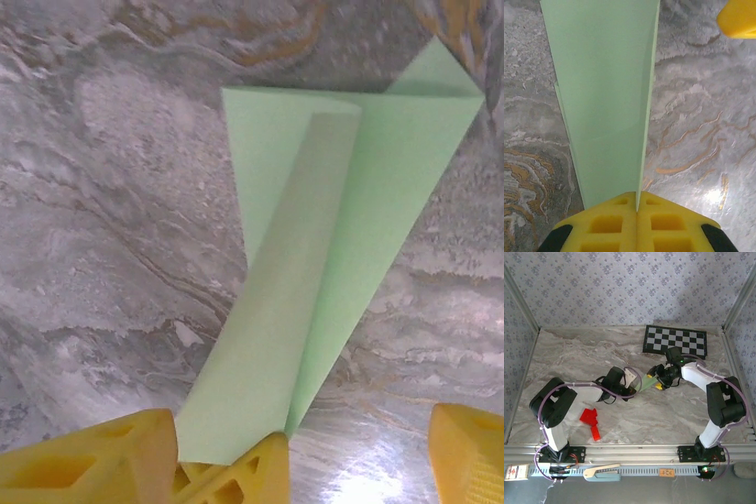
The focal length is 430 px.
depth of the plane located at x=319, y=242
(in centimetres)
approximately 13.0cm
How far should the fingers shift up or down, in the wrist frame, to be in line with the plane located at x=319, y=242, in centimetres?
2.2cm up
Where does the plane located at x=319, y=242 sit laterally compared with the fingertips, in centimetres?
0.6cm to the right
